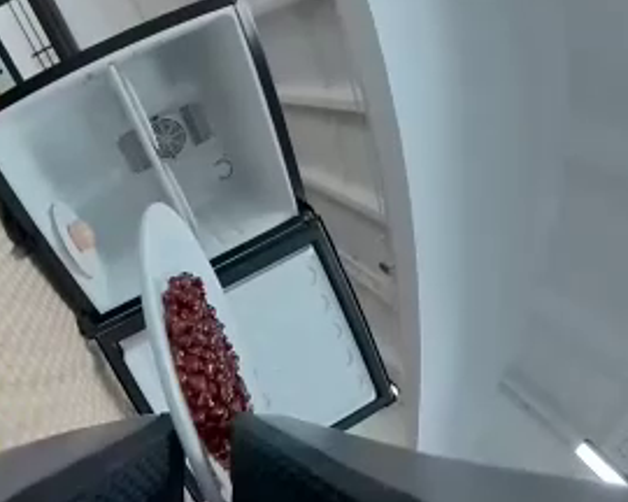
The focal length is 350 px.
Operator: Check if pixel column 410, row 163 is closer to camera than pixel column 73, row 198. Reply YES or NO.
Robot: NO.
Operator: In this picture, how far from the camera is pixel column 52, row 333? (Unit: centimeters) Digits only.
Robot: 41.6
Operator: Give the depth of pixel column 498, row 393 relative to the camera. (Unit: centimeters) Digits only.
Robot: 406.5
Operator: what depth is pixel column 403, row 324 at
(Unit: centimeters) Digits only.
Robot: 282.5
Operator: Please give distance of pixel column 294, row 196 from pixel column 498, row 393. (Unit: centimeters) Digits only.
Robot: 446.2
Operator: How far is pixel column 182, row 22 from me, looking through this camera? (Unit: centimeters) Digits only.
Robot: 41.3
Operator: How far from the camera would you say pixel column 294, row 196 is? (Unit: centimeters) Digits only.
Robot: 64.7
